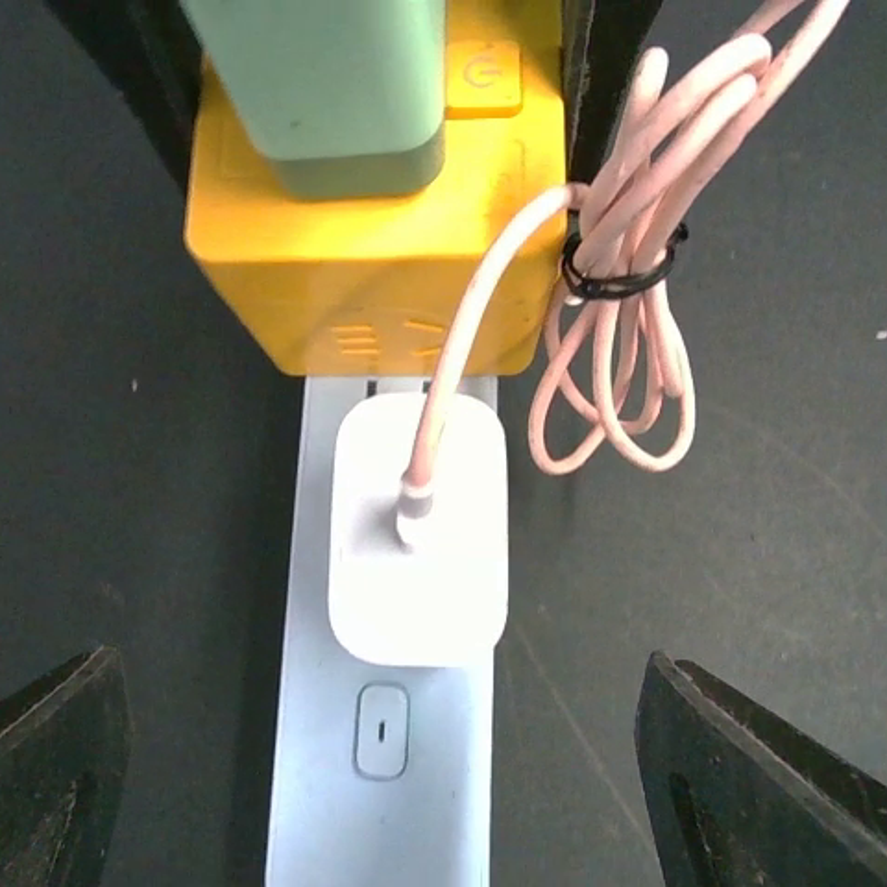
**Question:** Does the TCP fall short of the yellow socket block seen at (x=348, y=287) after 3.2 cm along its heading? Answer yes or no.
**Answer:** Yes.

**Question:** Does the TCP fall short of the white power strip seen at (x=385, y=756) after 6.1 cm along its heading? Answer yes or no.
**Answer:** No.

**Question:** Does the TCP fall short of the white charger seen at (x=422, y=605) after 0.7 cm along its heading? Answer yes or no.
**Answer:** Yes.

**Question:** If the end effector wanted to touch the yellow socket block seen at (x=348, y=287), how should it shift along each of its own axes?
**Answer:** Left by 0.7 cm, up by 4.4 cm, forward by 4.7 cm.

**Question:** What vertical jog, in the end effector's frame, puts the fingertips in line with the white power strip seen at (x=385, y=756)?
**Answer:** Down by 4.9 cm.

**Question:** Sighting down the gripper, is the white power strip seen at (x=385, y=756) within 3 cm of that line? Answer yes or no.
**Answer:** No.

